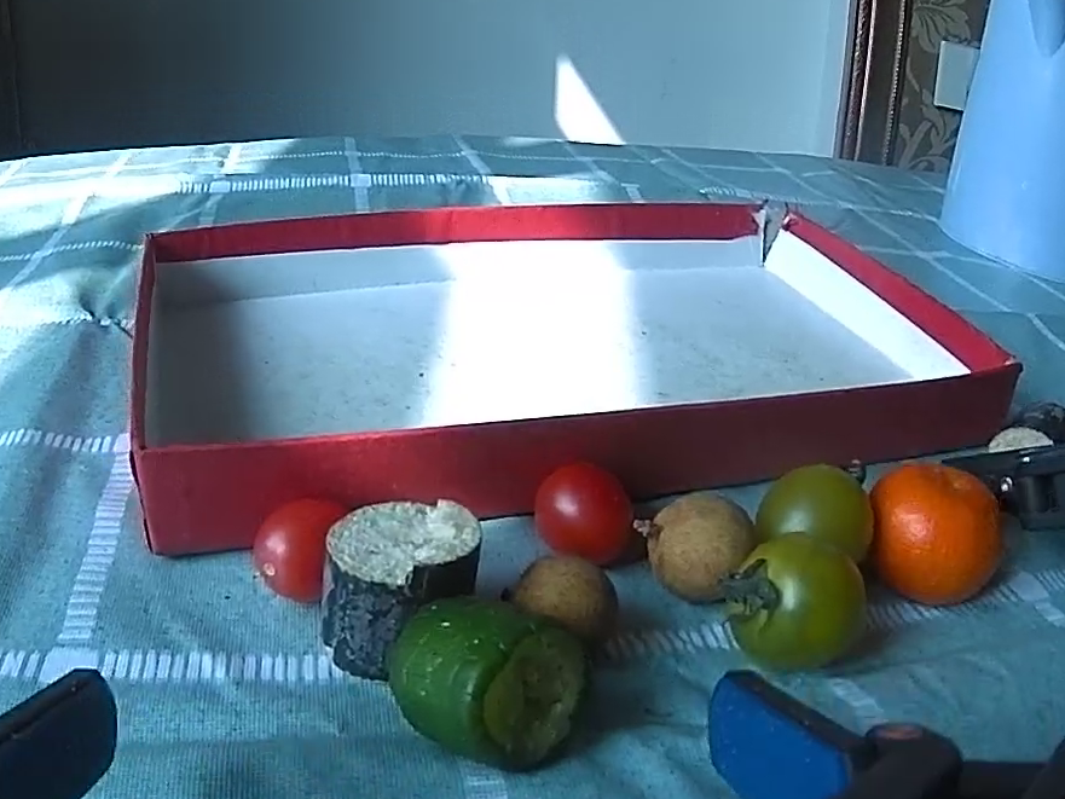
**Can you estimate how wide the green cut fruit at x=482, y=677 actually is?**
0.039 m

**Can you tell me which is farther away, the blue kettle or the orange?**
The blue kettle

**Of the green cut fruit at x=482, y=677 and the green tomato at x=798, y=612, which sits deeper in the scene?**
The green tomato

**I need the actual distance from the green cut fruit at x=482, y=677 to the orange at x=938, y=519, not the on-screen one.**
0.141 m

